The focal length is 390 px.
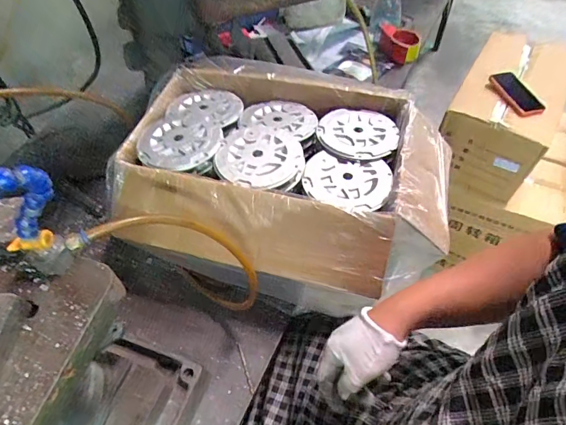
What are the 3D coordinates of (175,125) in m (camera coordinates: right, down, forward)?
(-0.181, -0.146, 0.666)

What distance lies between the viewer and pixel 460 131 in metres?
0.977

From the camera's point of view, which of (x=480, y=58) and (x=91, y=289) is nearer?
(x=91, y=289)

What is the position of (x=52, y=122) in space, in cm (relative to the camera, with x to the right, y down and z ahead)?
(-60.2, -23.5, 102.9)

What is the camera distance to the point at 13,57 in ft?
3.854

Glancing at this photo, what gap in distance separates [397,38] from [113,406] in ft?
3.479

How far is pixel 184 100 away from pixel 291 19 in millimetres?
675

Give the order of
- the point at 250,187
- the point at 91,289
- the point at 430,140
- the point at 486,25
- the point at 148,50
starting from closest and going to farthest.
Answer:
the point at 91,289
the point at 250,187
the point at 430,140
the point at 148,50
the point at 486,25

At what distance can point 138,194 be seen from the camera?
0.606m

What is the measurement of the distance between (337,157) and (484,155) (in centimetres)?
57.5

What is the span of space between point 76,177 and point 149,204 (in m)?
0.441

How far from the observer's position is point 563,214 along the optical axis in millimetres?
1105

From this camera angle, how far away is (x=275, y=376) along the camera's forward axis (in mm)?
660

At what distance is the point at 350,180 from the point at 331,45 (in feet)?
2.214

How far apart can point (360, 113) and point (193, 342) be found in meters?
0.485

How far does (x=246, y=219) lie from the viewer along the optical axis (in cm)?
58.0

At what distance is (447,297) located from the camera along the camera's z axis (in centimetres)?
43.5

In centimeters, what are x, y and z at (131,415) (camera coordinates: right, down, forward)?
(-20.1, 26.9, 52.3)

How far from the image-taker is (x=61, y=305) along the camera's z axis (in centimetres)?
36.6

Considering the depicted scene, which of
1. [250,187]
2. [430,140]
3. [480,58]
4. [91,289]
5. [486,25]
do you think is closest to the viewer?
[91,289]

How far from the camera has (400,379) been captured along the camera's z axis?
52.0cm

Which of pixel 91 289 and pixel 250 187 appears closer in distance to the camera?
pixel 91 289

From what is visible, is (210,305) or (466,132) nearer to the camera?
(210,305)
